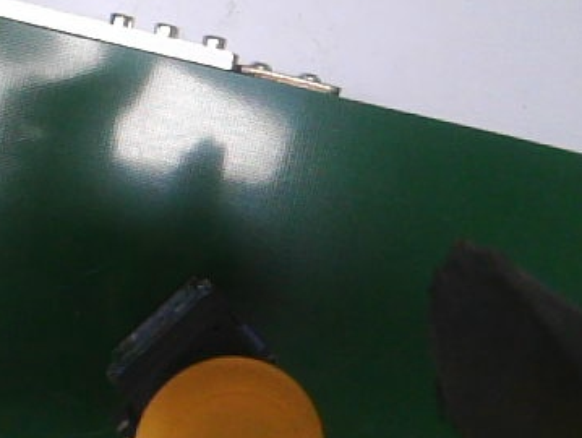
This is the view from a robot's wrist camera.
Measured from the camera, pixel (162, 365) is 18 cm away.
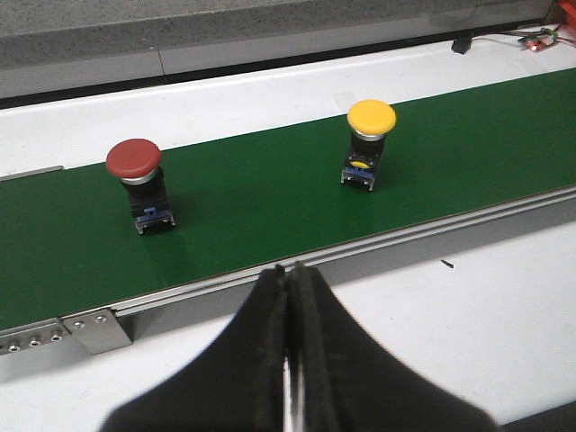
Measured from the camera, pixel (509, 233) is 45 cm away.
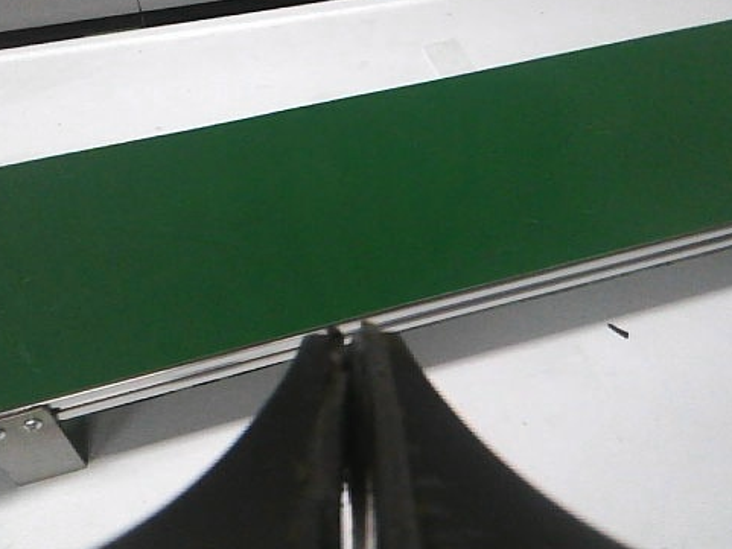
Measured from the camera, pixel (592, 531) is 7 cm away.
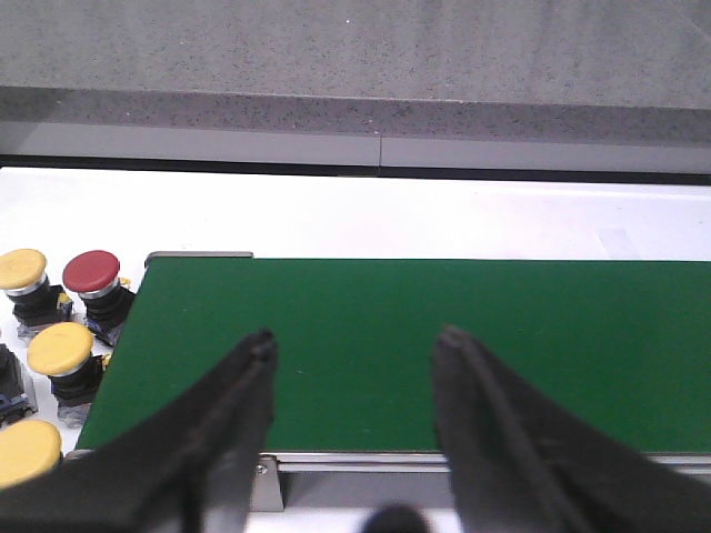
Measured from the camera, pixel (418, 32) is 64 cm away.
